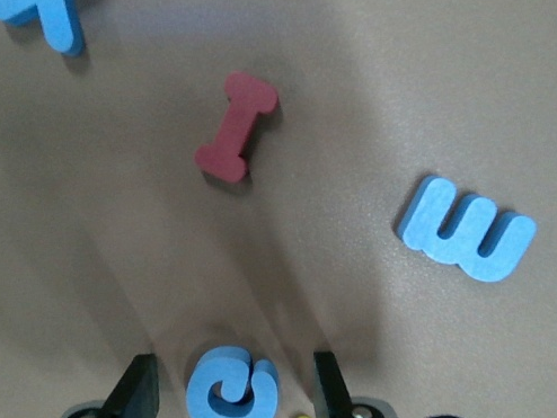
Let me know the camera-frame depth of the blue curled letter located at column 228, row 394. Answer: 14.6 cm
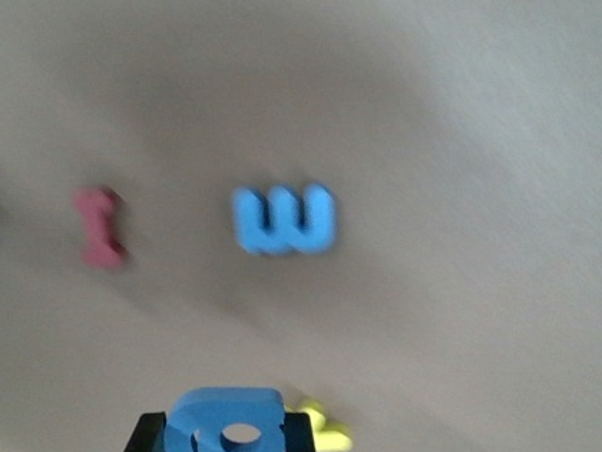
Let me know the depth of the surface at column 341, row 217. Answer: 21.0 cm
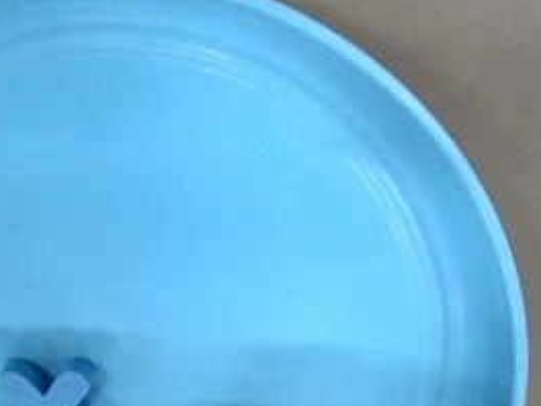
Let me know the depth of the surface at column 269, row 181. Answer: 20.5 cm
